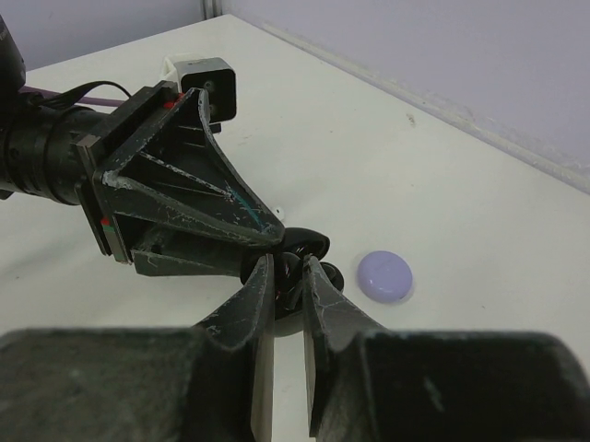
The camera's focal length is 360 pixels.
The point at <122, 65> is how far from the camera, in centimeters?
55.2 cm
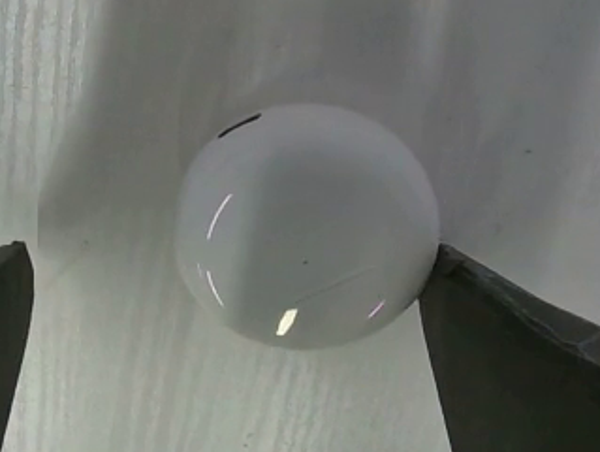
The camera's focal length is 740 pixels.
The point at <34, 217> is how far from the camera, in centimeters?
15.2 cm
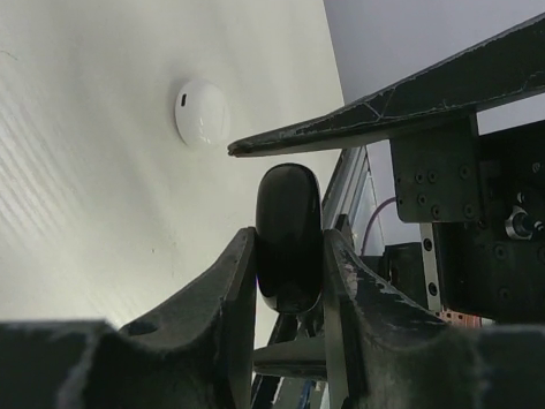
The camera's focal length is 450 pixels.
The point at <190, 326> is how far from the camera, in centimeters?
7.5 cm
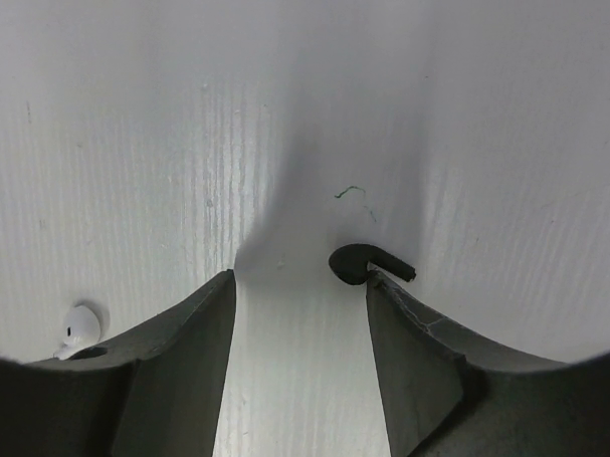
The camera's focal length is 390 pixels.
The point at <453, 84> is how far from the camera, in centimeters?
12.8 cm
